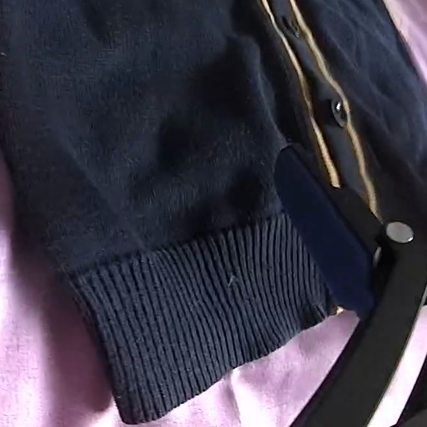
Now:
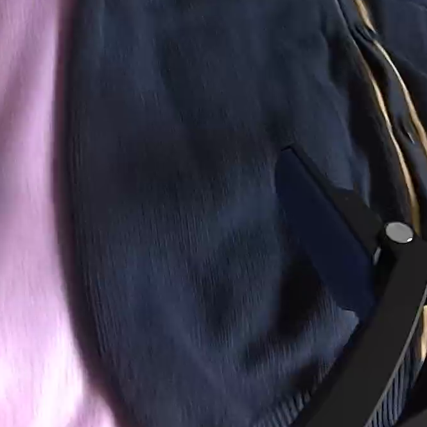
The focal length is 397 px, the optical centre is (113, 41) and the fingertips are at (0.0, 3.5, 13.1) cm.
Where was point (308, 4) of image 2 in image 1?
out of view
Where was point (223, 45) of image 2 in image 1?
out of view
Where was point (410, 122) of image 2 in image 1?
[296, 25]
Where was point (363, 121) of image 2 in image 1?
[246, 13]
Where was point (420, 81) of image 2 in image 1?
[312, 3]
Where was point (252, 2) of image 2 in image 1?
out of view
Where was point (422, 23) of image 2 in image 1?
out of view
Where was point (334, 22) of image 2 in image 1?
out of view
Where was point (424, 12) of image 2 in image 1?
out of view
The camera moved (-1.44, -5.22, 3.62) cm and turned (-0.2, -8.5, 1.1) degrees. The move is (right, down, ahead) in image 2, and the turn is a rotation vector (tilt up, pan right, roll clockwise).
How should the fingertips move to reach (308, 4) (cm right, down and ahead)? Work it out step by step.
In image 1: out of view, so can't triangulate
Depth ≈ 18.7 cm
Right of the camera ≈ 10.1 cm
Down from the camera ≈ -1.9 cm
From the fingertips = (right, down, depth) − fingertips = (10.1, -1.9, 18.7) − (0.0, 3.5, 13.1) = (10.1, -5.4, 5.6) cm
Between the fingers? no
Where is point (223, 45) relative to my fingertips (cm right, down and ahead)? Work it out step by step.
In image 1: out of view, so can't triangulate
Depth ≈ 15.4 cm
Right of the camera = (x − centre x) × depth / focal length = (223 − 113) × 15.4 / 397 = 4.3 cm
Down from the camera = (y − centre y) × depth / focal length = (45 − 41) × 15.4 / 397 = 0.2 cm
From the fingertips = (right, down, depth) − fingertips = (4.3, 0.2, 15.4) − (0.0, 3.5, 13.1) = (4.3, -3.3, 2.3) cm
Between the fingers? no
